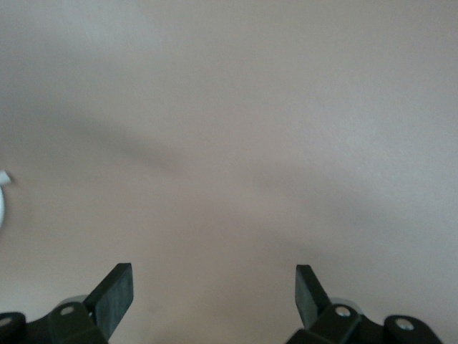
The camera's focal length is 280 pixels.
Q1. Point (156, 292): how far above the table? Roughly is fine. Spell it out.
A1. zero millimetres

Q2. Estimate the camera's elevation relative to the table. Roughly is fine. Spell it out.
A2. three hundred fifty-two millimetres

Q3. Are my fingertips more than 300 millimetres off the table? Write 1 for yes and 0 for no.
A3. 0

